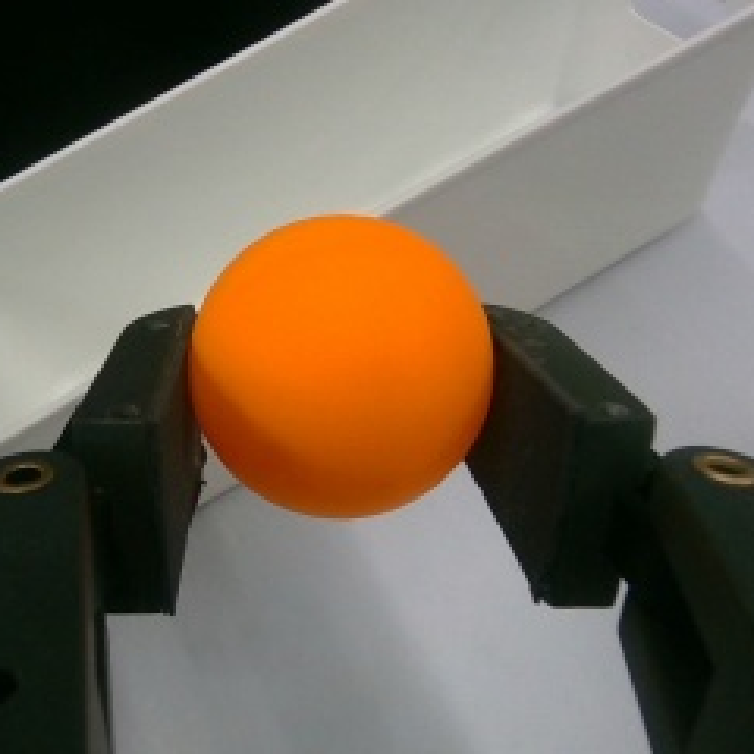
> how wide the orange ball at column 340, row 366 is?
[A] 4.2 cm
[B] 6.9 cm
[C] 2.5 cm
A
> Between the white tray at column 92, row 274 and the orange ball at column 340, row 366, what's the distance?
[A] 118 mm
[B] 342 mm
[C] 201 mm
C
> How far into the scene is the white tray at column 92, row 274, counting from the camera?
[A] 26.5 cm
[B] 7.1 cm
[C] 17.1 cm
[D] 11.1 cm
A
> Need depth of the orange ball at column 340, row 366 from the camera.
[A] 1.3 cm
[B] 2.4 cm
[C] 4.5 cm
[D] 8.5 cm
D
